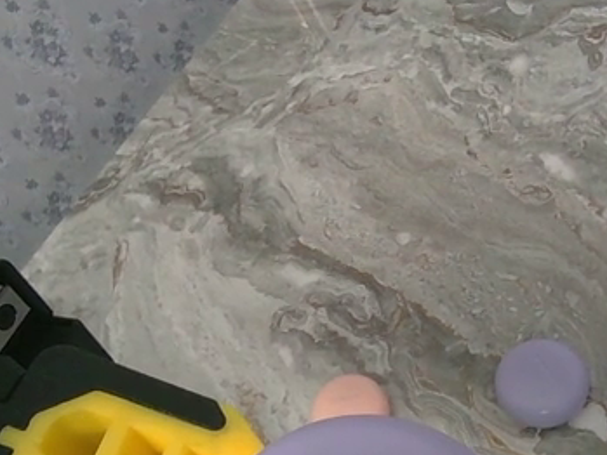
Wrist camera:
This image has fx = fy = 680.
Viewed from the camera, which direction does the lilac disc @ 540,374 move if it trades places with the pinkish disc @ 352,395: left or right?
Options: left | right
left
Suppose this picture is shown in an ordinary, unmirrored preview. Does the lilac disc @ 540,374 appear on the right or left side of the pinkish disc @ 352,395?
Options: left | right
right
